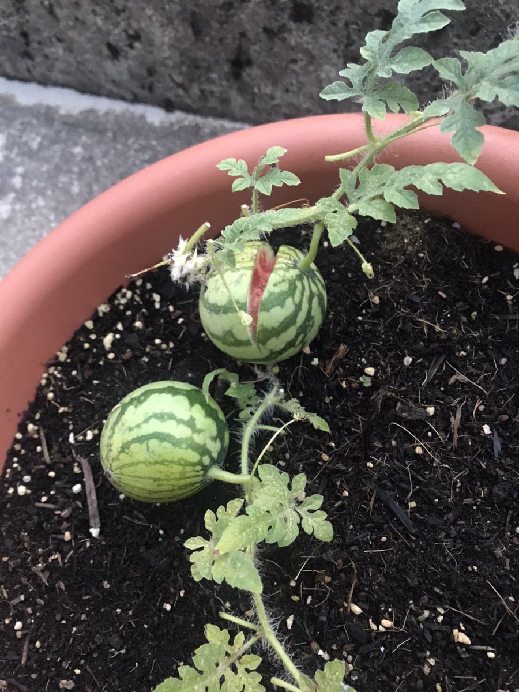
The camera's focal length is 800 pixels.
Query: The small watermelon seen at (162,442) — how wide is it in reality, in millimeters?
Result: 69 millimeters
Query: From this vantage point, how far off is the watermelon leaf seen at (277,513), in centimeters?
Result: 42.2 centimeters
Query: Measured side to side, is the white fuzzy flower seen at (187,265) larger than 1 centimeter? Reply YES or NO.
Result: YES
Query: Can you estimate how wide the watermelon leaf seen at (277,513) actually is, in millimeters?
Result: 62 millimeters
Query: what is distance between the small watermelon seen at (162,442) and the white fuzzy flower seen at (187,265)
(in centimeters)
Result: 10.9 centimeters
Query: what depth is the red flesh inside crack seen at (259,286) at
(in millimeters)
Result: 461 millimeters
